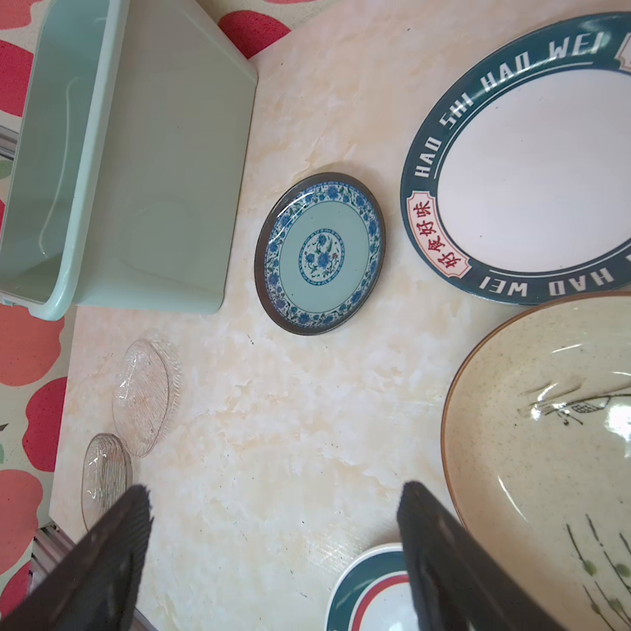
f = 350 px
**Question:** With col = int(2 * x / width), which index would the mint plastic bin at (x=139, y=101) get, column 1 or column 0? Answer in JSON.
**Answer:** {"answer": "column 0"}

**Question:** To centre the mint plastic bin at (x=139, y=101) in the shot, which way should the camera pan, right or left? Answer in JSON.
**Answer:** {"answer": "left"}

